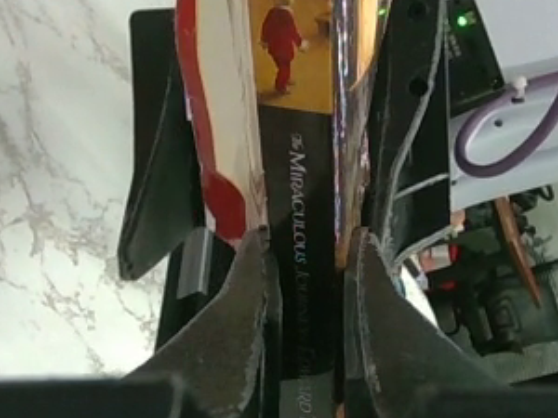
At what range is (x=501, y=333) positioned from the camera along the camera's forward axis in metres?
4.106

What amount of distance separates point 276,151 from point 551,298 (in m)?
4.530

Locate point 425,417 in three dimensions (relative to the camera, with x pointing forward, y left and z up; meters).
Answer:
(0.034, -0.007, -0.010)

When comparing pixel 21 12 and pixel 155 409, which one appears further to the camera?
pixel 21 12

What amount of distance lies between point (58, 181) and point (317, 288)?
351 millimetres

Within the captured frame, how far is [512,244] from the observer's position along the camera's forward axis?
337.3 centimetres

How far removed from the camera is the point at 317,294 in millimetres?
106

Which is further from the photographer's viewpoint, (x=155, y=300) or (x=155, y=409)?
(x=155, y=300)

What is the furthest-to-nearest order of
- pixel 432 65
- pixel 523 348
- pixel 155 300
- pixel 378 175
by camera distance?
pixel 523 348 → pixel 155 300 → pixel 432 65 → pixel 378 175

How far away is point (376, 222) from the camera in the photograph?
0.244 m

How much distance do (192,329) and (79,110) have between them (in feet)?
1.335

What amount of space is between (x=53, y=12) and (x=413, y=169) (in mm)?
298

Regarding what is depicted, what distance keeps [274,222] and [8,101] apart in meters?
0.337

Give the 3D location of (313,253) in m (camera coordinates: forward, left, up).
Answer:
(0.120, -0.006, -0.007)

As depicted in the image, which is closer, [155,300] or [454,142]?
[454,142]

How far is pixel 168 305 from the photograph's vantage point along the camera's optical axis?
512 millimetres

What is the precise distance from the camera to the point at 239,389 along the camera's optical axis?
0.074m

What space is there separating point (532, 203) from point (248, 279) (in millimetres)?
4853

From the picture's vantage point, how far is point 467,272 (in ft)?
13.165

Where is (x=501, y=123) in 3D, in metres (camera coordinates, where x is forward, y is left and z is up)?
(0.439, -0.137, 0.053)

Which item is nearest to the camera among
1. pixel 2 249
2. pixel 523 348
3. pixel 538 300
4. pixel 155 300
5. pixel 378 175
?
pixel 378 175

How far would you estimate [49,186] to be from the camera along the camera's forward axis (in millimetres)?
423

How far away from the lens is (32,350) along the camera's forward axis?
37.2 cm
